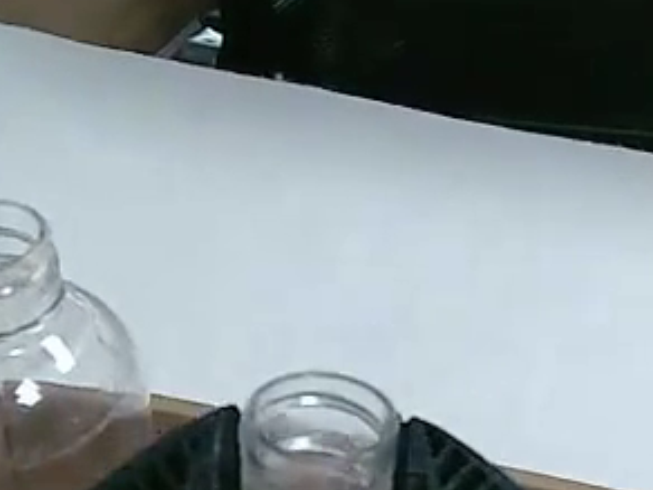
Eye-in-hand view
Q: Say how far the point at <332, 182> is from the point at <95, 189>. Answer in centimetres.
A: 8.9 cm
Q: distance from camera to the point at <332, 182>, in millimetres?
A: 391 mm
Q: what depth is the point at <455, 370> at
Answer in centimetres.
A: 30.8 cm
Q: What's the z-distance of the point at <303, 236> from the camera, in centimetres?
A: 36.2 cm
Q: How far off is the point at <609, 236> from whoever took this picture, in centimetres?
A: 36.8 cm
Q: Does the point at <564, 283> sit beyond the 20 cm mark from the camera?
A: Yes
